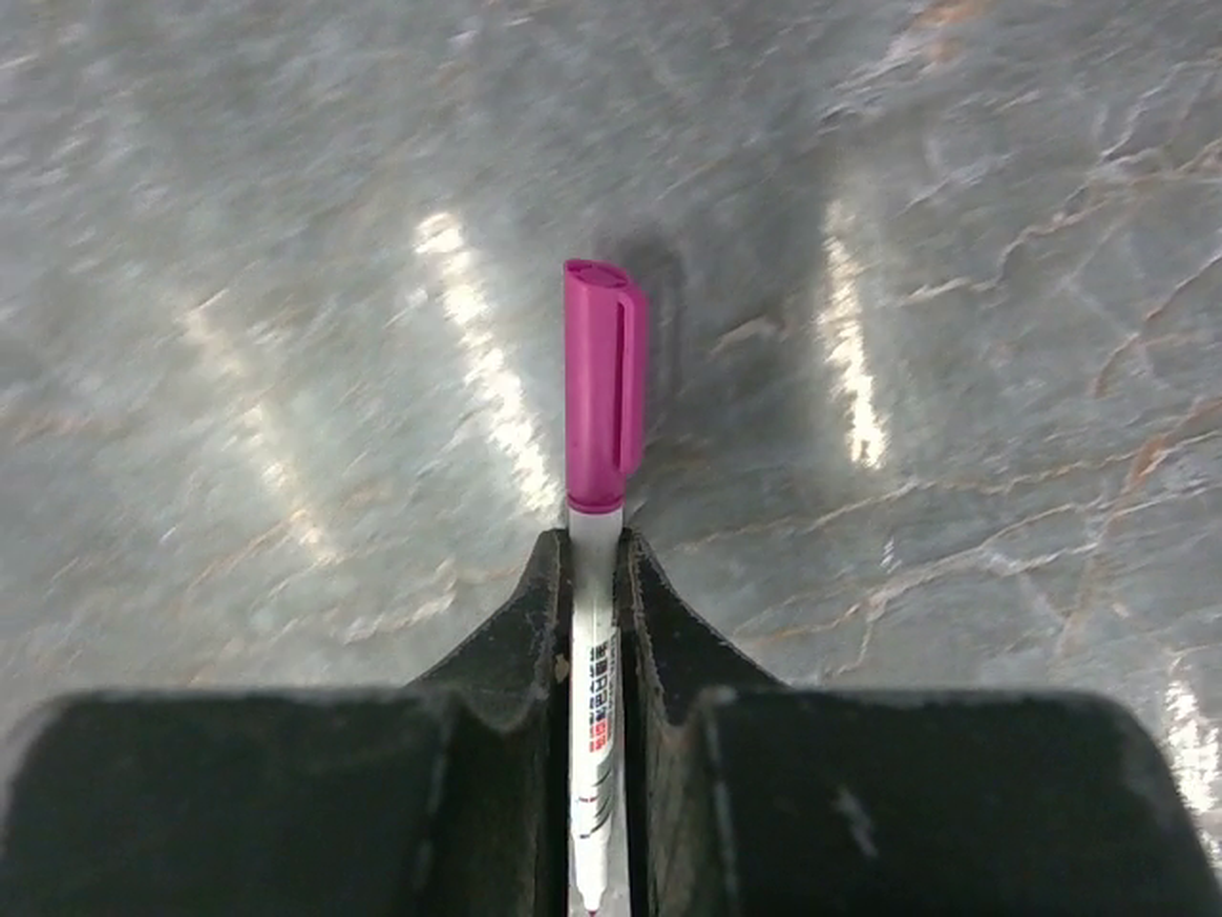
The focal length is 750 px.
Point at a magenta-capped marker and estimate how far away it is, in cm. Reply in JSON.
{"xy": [604, 304], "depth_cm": 11.9}
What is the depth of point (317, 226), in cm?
14.0
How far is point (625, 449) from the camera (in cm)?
13.2
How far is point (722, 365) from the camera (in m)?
0.14
